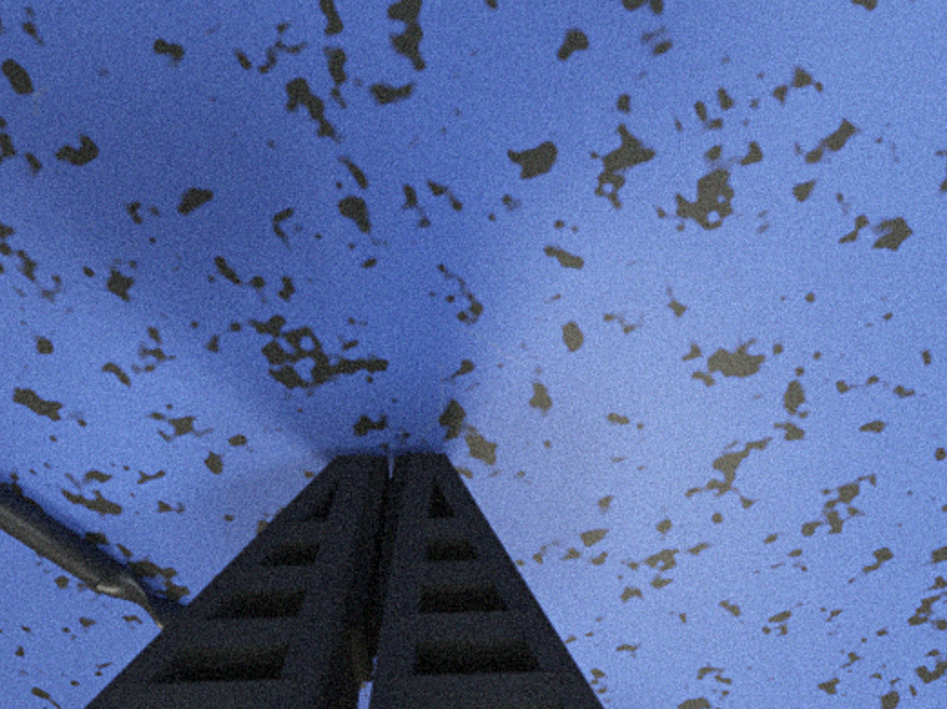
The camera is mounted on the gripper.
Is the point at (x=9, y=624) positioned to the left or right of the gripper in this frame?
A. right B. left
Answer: B
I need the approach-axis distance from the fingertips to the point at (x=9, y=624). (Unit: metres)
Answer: 0.006 m
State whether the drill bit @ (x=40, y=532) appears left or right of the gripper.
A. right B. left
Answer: B
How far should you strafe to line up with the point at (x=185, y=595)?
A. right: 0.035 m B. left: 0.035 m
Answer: B
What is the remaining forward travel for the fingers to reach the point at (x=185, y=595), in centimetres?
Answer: 0.5 cm
